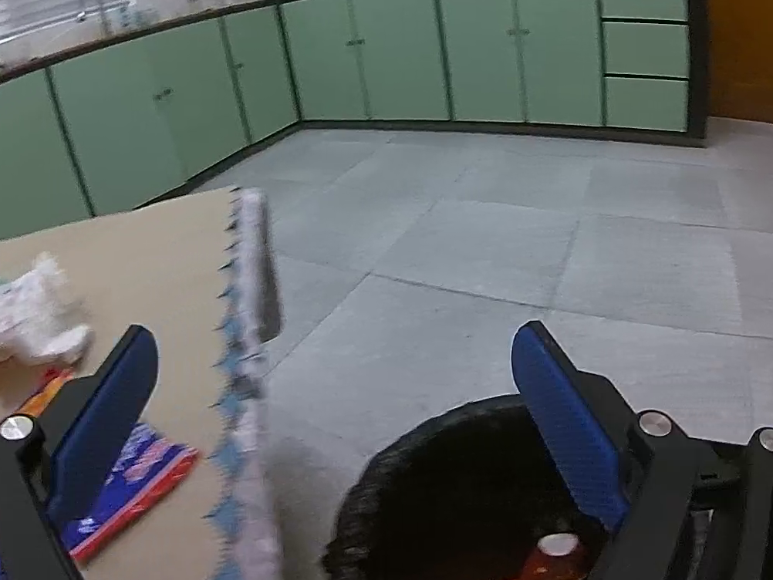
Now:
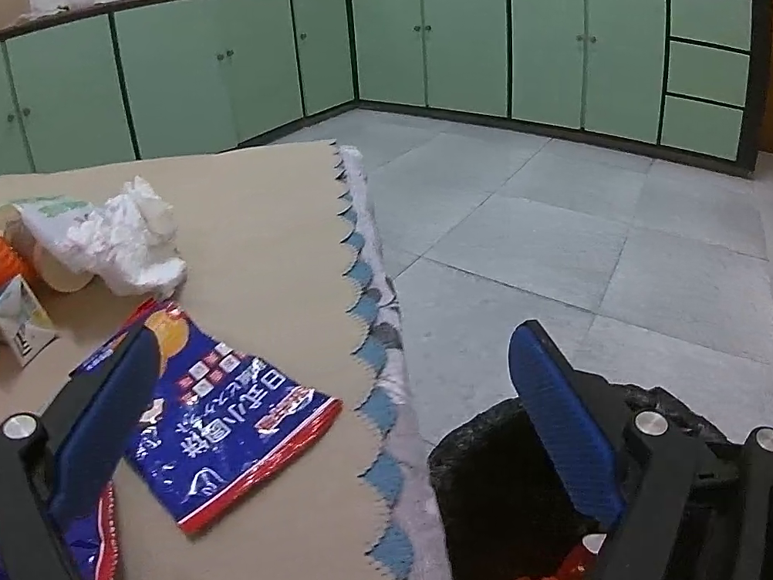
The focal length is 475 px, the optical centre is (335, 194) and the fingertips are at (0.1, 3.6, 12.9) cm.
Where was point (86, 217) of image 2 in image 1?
out of view
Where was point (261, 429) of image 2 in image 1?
[128, 477]
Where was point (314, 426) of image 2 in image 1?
[173, 474]
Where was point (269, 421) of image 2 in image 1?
[136, 470]
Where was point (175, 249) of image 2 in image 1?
[86, 313]
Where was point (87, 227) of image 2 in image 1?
out of view
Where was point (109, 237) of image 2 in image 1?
[13, 316]
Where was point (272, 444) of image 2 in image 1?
[138, 490]
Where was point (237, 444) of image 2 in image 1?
[111, 490]
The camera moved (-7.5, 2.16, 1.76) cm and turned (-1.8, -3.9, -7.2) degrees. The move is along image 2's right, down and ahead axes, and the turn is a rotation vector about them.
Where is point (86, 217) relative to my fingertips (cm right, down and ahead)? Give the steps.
In image 1: out of view, so can't triangulate
Depth by eye ≈ 28.1 cm
Right of the camera ≈ -16.3 cm
Down from the camera ≈ 1.5 cm
Offset = (right, down, depth) − fingertips = (-16.3, 1.5, 28.1) − (0.1, 3.6, 12.9) = (-16.4, -2.1, 15.2) cm
Is that point where the fingertips would close? no
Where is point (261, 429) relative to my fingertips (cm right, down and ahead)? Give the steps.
In image 1: (128, 477)
Lens distortion: too large to triangulate
Depth by eye ≈ 18.5 cm
Right of the camera ≈ -3.2 cm
Down from the camera ≈ 10.1 cm
Offset = (right, down, depth) − fingertips = (-3.2, 10.1, 18.5) − (0.1, 3.6, 12.9) = (-3.3, 6.5, 5.6) cm
Is that point where the fingertips would close? no
